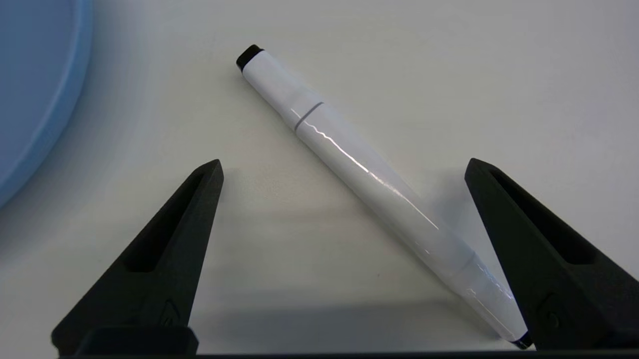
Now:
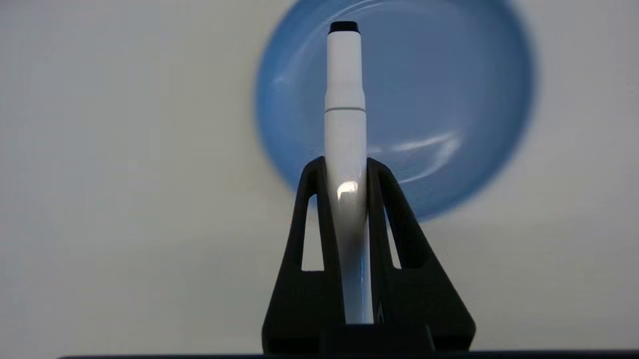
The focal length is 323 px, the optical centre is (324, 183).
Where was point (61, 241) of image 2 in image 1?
out of view
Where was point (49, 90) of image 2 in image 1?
out of view
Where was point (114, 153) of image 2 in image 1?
out of view
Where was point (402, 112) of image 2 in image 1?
out of view
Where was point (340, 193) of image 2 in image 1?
moved
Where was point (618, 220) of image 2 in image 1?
[252, 288]
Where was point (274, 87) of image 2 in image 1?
out of view
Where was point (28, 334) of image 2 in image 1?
out of view
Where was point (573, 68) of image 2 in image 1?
[219, 36]
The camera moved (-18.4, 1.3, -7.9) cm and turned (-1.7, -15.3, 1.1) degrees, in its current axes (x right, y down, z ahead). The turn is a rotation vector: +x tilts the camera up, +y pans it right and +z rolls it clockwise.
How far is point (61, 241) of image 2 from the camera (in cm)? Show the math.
Same point in image 1: out of view, so can't triangulate
Depth ≈ 32.7 cm
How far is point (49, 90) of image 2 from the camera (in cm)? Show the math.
Same point in image 1: out of view, so can't triangulate
Depth ≈ 35.5 cm
